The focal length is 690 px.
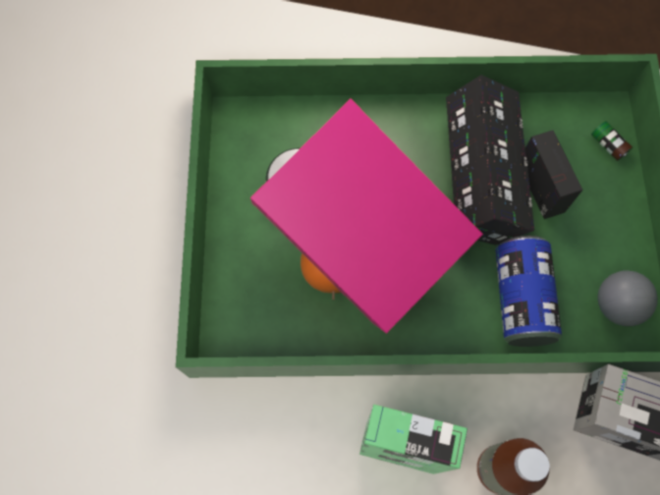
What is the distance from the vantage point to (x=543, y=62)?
89.3 centimetres

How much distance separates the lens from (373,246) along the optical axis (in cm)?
71.4

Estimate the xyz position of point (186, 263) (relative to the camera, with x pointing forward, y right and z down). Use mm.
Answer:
(807, -168, 19)

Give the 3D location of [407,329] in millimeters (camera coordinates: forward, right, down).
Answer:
(851, 95, 101)

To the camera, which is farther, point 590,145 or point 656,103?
point 590,145

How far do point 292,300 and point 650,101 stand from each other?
20.83 inches

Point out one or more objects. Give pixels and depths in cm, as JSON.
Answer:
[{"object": "battery", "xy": [612, 140], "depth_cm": 90.7}, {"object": "box", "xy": [365, 216], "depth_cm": 71.3}, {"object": "bottle", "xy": [514, 467], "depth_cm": 67.7}, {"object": "ball", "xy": [628, 298], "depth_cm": 79.5}]

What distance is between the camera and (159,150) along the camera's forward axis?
942 mm

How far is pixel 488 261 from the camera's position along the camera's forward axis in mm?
879

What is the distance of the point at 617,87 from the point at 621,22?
4.066ft

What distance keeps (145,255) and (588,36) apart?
161.1cm

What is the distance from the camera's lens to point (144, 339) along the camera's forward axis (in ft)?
2.803

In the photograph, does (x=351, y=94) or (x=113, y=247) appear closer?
(x=113, y=247)

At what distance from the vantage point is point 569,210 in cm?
90.1

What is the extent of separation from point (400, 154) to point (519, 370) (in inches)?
11.82

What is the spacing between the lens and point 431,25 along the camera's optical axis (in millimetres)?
2021

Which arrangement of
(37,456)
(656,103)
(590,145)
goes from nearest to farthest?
(37,456)
(656,103)
(590,145)

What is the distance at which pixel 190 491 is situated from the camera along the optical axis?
2.605 ft
